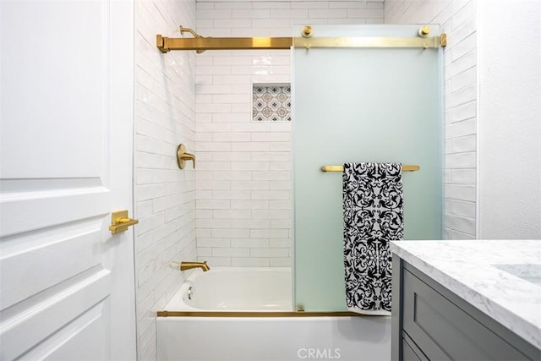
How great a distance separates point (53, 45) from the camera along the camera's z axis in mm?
685

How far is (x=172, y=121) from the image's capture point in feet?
5.52

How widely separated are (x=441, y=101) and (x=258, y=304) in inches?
74.5

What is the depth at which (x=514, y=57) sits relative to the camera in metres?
1.04

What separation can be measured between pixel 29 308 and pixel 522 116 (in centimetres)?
163

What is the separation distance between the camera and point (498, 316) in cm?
42

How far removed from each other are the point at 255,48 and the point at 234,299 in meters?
1.84

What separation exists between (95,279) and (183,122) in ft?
4.21

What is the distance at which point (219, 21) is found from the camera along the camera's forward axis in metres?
2.23

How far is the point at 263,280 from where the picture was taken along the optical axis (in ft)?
7.26

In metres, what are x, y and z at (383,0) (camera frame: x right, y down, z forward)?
(0.92, -1.48, 2.22)

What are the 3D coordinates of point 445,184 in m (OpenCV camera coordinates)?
(0.94, 0.02, 1.46)

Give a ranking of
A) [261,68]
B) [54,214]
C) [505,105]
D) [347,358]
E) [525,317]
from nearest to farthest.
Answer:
[525,317], [54,214], [505,105], [347,358], [261,68]

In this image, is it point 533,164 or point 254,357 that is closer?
point 533,164

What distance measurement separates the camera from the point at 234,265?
7.41 feet

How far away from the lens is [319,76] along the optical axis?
1459 mm

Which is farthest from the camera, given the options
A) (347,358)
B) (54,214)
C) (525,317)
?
(347,358)

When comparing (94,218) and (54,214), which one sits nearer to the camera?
(54,214)

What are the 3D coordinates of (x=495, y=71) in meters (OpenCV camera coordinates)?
(0.94, -0.46, 1.13)

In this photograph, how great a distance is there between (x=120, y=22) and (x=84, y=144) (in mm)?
540

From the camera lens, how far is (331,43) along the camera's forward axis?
4.75 feet

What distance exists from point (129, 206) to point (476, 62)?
165 cm

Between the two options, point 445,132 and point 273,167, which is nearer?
point 445,132
